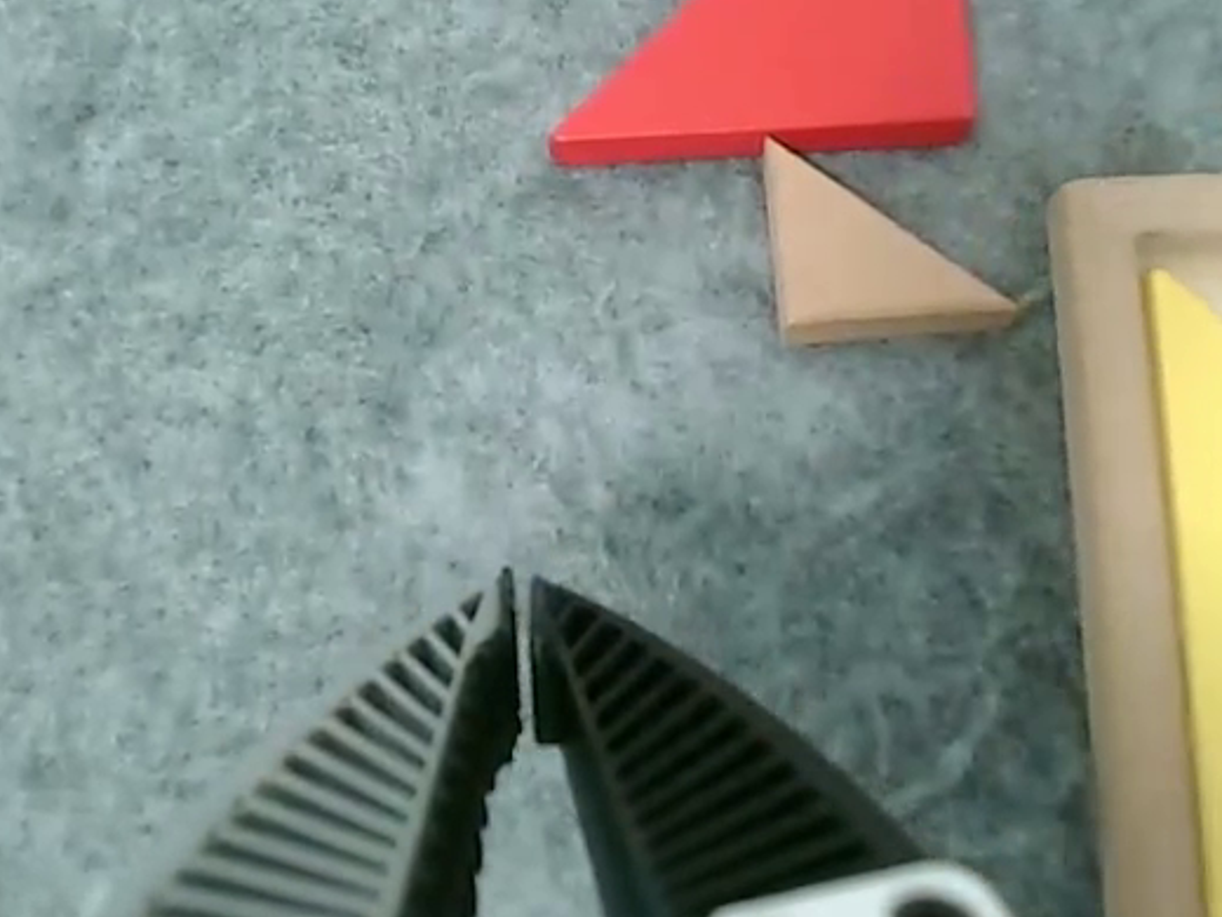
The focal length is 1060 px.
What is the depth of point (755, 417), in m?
0.17
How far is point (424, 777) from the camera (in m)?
0.09
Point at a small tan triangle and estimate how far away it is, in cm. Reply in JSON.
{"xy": [856, 280], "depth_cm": 16.7}
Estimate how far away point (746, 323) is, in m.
0.17
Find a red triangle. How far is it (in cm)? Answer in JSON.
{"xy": [823, 41], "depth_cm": 17.6}
